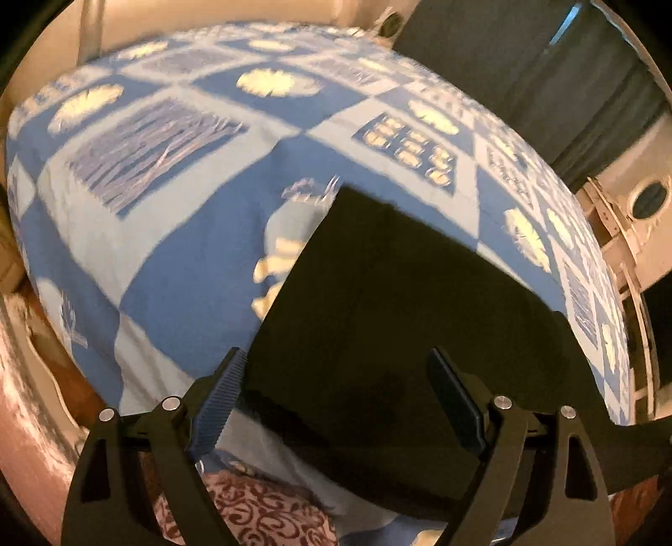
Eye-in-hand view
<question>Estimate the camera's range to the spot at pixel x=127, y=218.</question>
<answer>13.2 cm</answer>
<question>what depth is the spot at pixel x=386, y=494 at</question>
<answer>10.9 cm</answer>
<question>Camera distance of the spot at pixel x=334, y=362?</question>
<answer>12.6 cm</answer>
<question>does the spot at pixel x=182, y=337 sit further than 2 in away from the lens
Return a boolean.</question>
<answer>true</answer>
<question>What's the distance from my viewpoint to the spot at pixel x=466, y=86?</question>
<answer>186.5 cm</answer>
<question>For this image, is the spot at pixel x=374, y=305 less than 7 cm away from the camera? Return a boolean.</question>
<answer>false</answer>
